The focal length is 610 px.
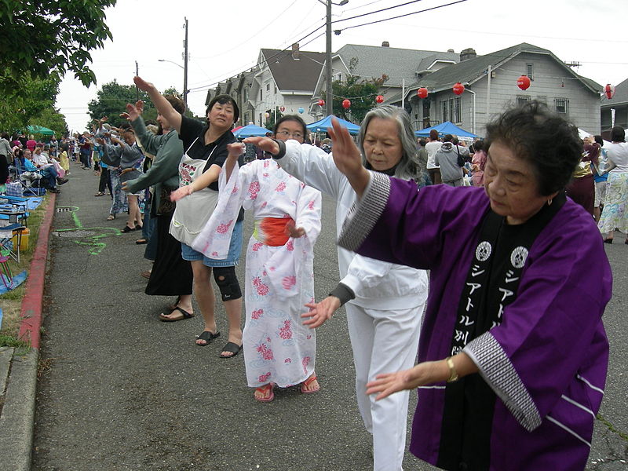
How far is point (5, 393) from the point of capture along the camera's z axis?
12.4 ft

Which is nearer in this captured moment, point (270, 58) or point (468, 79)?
point (468, 79)

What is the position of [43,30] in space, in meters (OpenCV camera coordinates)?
(-2.60, -1.98, 5.86)

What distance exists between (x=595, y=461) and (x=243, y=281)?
4.72 metres

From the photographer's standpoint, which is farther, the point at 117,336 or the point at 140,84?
the point at 117,336

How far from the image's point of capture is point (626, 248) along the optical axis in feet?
31.5

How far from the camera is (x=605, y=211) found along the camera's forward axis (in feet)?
34.1

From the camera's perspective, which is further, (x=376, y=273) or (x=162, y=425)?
(x=162, y=425)

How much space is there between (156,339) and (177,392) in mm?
1200

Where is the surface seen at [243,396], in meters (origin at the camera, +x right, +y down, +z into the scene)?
(-0.47, 1.07, 4.05)

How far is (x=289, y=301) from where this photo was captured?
4043mm

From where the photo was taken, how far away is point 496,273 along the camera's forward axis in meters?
1.74

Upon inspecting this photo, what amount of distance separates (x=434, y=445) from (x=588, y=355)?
0.55m

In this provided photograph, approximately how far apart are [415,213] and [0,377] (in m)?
3.35

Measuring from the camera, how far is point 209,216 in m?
4.70

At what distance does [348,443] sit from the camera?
3.39 m

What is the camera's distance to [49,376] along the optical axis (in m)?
4.40

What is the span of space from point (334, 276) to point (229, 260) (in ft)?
9.40

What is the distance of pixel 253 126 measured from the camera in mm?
29297

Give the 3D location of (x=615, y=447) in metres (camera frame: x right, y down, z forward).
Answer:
(1.64, 1.15, 3.30)

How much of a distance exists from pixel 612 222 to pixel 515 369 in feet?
32.1

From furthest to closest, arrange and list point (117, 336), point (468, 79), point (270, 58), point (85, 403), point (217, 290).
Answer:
point (270, 58) → point (468, 79) → point (217, 290) → point (117, 336) → point (85, 403)

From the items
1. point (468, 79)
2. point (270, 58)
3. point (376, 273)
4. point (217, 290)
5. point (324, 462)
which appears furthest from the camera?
point (270, 58)
